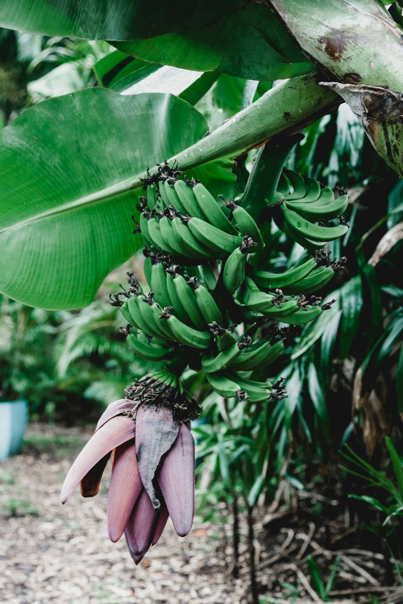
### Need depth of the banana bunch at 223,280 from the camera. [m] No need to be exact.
The camera is 0.99 m from the banana bunch at 223,280.

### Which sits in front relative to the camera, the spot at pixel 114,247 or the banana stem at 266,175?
The banana stem at 266,175 is closest.

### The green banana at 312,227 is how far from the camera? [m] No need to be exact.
I'd estimate 1.05 m.

